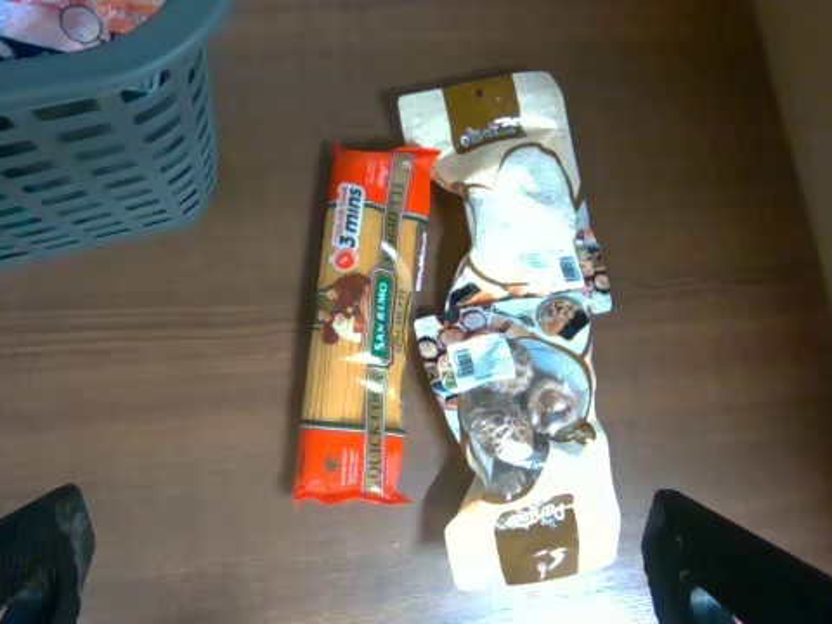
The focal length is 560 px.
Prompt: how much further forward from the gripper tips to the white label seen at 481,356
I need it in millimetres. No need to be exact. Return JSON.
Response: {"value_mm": 337}

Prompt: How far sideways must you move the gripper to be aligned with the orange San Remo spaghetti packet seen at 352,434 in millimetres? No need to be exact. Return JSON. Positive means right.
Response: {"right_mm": -15}

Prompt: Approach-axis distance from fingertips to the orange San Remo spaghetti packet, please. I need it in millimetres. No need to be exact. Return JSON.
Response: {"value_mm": 278}

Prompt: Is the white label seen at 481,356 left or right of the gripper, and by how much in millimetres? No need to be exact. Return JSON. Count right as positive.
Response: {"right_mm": 90}

